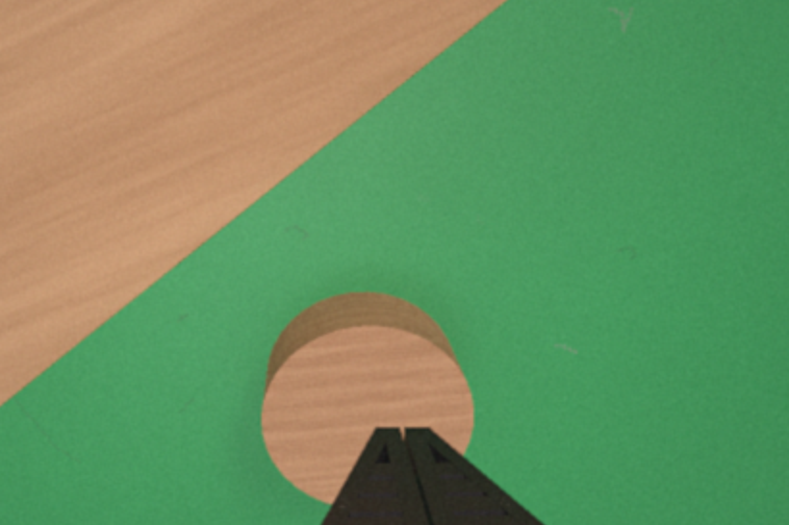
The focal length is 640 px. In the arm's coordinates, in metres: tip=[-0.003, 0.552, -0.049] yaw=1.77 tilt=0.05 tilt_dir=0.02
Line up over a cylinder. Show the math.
Cylinder: at (356, 385)
Going straight down, the gripper lands at: (374, 331)
Gap right in the image ≈ -0.003 m
Gap up in the image ≈ -0.015 m
Image right, in the arm's axes = (cos(yaw), sin(yaw)) = (cos(1.77), sin(1.77)) = (-0.198, 0.980)
Image up, in the arm's axes = (-sin(yaw), cos(yaw)) = (-0.980, -0.198)
Move = gap right × image right + gap up × image up = -0.003 × (-0.198, 0.980) + (-0.015) × (-0.980, -0.198) = (0.015, 0.000) m
New position = tip + move = (-0.003, 0.552) + (0.015, 0.000) = (0.012, 0.552) m
Length of the move = √(0.015² + 0.000²) = 0.015 m
Lined up before the move (within 0.02 m)? 0.015 < 0.02, so yes
